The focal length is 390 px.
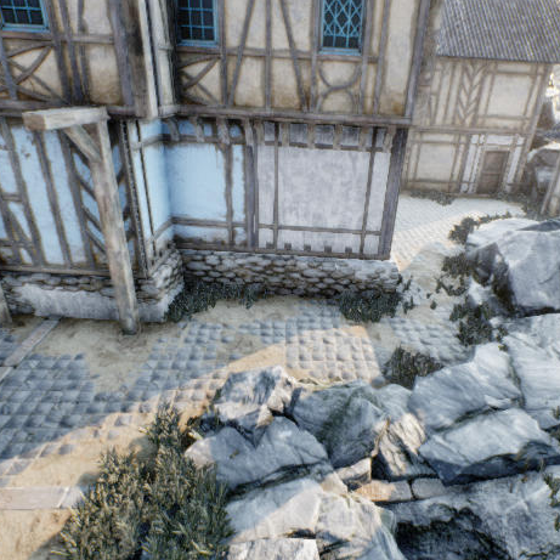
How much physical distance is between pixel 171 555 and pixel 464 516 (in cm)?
329

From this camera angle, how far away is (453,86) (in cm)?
1583

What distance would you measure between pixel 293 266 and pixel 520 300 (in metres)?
5.12

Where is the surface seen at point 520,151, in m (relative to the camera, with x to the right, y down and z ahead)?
(11.17, -5.97, 16.94)

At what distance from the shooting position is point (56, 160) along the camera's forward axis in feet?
23.0

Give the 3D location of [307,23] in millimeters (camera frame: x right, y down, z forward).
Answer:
(488, -4316, 6405)

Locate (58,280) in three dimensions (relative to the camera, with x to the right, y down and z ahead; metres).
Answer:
(-4.32, -0.01, 8.10)

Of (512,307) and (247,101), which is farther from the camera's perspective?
(512,307)

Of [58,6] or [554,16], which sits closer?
[58,6]

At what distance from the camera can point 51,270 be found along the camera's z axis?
800 centimetres

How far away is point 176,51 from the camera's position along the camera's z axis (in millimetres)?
6829

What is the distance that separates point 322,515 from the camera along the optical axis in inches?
173

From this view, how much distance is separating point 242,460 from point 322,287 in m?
4.82

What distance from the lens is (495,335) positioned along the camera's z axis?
769cm

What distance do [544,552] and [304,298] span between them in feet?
20.2

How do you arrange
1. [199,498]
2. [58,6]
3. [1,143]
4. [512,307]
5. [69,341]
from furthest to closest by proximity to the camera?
[512,307] > [69,341] > [1,143] > [58,6] > [199,498]

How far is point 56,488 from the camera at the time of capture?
5092 mm

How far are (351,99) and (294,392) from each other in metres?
5.16

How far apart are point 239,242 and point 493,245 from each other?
662 centimetres

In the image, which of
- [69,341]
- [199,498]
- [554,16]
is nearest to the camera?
[199,498]

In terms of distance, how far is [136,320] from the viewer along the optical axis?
311 inches

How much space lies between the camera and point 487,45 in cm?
1503
